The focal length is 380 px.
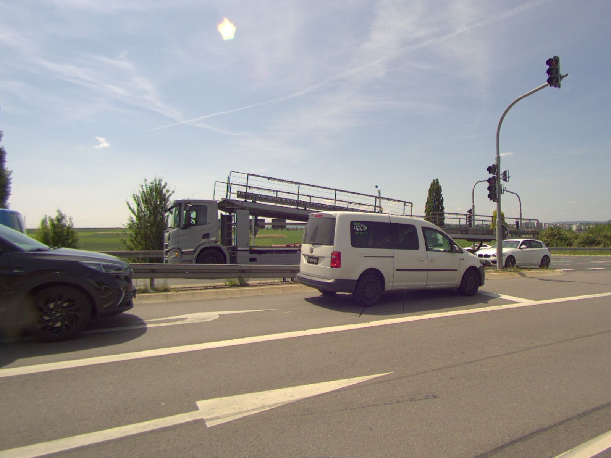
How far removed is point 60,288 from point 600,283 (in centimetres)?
1307

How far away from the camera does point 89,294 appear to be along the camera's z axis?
17.2 ft

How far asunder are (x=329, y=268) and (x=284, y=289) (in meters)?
2.05

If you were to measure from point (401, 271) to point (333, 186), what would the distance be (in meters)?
9.36

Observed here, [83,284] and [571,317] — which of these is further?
[571,317]

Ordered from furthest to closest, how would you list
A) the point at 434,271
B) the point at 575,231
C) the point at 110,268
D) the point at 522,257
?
the point at 575,231
the point at 522,257
the point at 434,271
the point at 110,268

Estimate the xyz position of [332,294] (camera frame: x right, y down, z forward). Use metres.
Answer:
(0.60, 1.39, 8.33)

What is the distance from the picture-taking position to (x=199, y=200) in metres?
14.2

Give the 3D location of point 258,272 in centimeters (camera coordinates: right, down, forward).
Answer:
(-115, 104, 944)

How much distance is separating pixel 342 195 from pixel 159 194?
43.4 ft

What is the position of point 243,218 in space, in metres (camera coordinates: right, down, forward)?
(-2.79, -0.46, 17.21)

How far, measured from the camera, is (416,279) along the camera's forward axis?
8.00 meters

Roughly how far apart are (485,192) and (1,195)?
2386 cm

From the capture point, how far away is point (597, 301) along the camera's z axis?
25.9 ft

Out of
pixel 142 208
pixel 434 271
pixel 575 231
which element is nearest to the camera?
pixel 434 271

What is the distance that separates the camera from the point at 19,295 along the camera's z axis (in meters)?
5.00

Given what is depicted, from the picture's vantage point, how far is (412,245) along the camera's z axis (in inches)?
310

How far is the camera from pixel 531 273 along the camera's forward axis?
42.4 feet

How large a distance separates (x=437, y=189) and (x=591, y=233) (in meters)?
22.5

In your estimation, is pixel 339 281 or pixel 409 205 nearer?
pixel 339 281

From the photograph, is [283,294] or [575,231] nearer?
[283,294]

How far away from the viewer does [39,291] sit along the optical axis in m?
5.00

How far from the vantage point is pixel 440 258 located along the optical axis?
830cm
